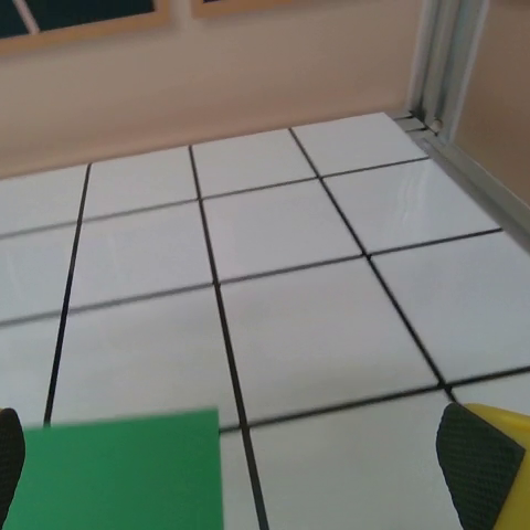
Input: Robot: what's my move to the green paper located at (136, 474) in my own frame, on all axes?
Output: left by 41mm / down by 102mm / forward by 69mm
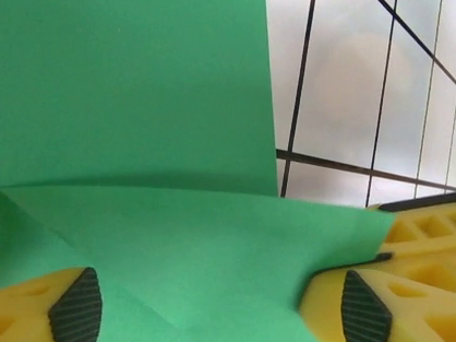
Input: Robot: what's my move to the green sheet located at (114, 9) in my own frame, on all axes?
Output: left by 28mm / up by 51mm / forward by 48mm
